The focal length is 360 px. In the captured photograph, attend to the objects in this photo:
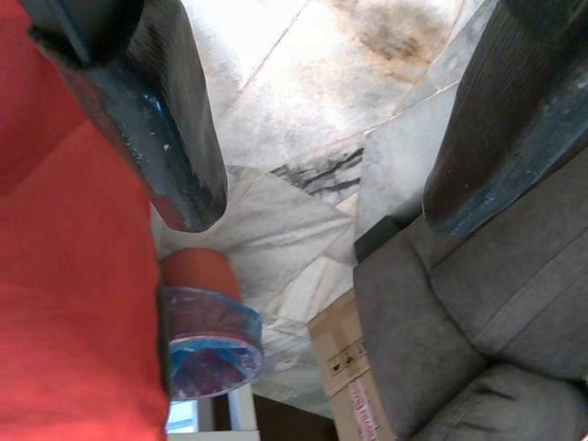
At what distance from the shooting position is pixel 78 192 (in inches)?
13.65

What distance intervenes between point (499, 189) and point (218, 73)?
622mm

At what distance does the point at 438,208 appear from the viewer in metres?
0.095

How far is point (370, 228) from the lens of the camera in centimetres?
95.8

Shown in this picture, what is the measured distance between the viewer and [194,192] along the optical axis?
0.238 feet

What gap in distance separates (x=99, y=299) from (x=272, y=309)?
0.842m

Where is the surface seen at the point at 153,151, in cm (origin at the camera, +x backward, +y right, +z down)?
(-5.9, -2.3, -1.2)

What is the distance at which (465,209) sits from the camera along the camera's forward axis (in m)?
0.082

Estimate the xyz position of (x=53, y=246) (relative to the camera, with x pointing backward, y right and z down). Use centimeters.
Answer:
(-30.0, -20.3, 1.9)

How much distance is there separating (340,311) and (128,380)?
0.882m

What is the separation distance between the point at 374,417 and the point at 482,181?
1.008 m

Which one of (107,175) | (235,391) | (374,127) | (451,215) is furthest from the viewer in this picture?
(235,391)

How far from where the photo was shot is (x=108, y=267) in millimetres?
335

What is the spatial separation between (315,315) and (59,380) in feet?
3.229

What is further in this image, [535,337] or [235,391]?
[235,391]

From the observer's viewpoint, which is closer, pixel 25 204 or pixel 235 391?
pixel 25 204

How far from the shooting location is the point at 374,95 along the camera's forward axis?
27.62 inches

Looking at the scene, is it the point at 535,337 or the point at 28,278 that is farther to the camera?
the point at 535,337

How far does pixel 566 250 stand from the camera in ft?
1.856

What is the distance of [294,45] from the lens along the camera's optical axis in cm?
60.8

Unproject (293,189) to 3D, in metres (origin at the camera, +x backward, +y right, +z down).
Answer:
(-0.823, -0.007, -0.078)

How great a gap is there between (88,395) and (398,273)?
66.4 cm

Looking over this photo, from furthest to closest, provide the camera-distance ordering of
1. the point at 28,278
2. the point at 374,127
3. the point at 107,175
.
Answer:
the point at 374,127 > the point at 107,175 > the point at 28,278
